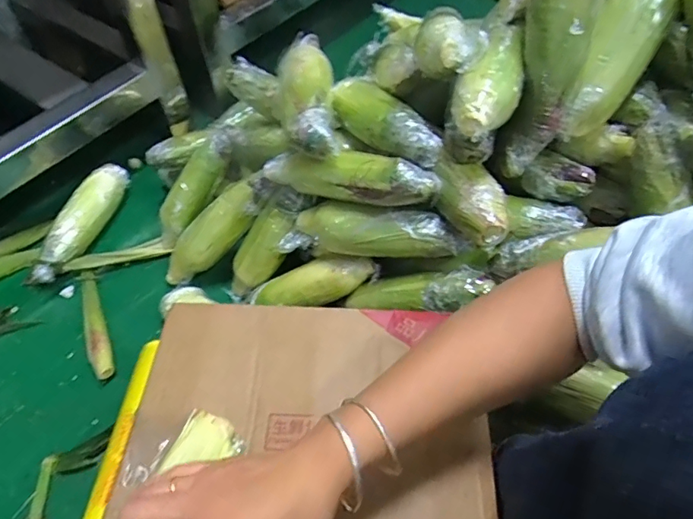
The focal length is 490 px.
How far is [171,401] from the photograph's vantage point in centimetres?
42.6

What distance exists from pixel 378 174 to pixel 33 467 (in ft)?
1.80

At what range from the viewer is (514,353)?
318mm

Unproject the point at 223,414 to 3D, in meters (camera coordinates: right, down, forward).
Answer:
(-0.105, 0.132, 0.419)

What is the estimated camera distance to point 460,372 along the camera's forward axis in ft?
1.06

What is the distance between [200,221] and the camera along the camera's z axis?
2.268 ft

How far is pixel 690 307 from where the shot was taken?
248mm

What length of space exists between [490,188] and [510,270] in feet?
0.29

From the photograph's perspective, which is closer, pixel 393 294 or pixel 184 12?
pixel 393 294

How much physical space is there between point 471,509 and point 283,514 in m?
0.16

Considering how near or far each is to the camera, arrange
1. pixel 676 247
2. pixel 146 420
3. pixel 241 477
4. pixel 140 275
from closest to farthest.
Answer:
pixel 676 247 < pixel 241 477 < pixel 146 420 < pixel 140 275

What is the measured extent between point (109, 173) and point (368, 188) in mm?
515

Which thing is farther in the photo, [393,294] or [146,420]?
[393,294]

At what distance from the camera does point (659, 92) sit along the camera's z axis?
19.91 inches

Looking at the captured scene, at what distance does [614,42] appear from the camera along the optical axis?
0.45 meters

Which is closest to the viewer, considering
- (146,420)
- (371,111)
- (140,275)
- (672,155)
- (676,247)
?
(676,247)

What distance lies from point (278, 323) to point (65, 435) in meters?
0.36

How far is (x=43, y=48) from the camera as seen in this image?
1072 millimetres

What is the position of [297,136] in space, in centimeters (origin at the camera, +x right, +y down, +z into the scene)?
(-5.4, -13.6, 54.3)

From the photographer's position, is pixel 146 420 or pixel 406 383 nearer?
pixel 406 383

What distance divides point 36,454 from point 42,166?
1.680ft

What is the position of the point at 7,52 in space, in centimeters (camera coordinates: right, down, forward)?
(-61.3, -37.4, 89.1)

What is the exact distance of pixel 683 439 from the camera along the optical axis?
174 millimetres
